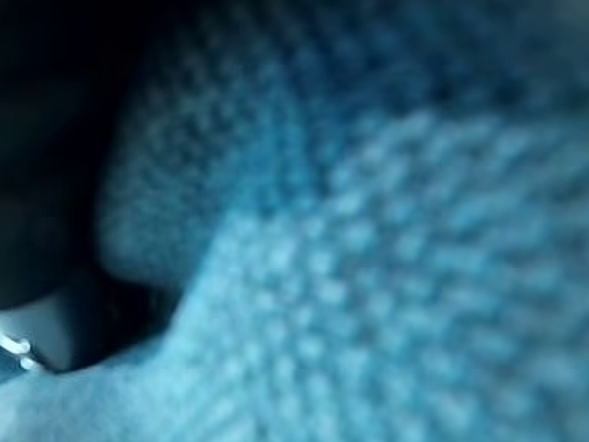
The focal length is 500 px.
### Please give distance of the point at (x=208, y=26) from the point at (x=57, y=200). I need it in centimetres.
3.1 centimetres

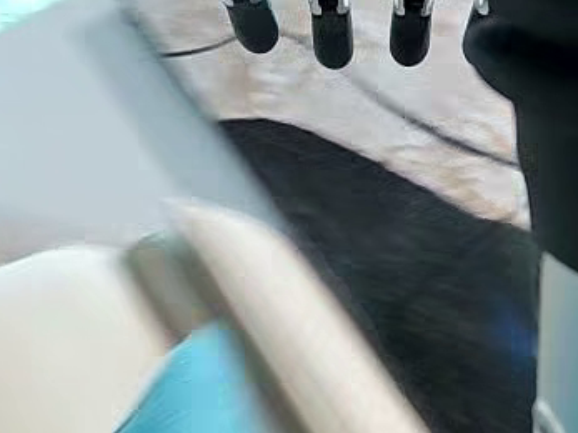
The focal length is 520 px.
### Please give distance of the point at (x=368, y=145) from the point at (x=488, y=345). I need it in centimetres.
24.4 centimetres

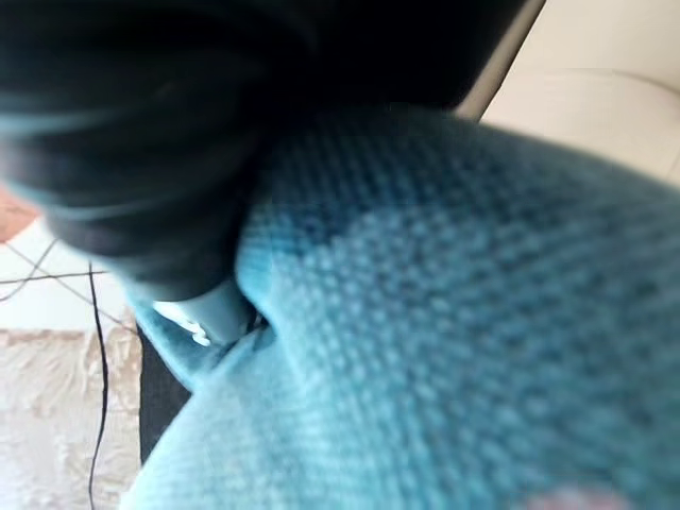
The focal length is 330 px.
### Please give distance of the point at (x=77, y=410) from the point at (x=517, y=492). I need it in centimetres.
63.8 centimetres

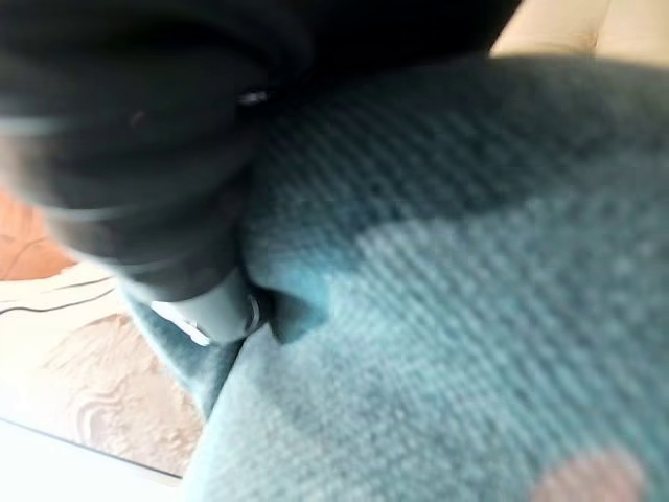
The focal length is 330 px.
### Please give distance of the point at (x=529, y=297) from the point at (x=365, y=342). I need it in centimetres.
2.8 centimetres

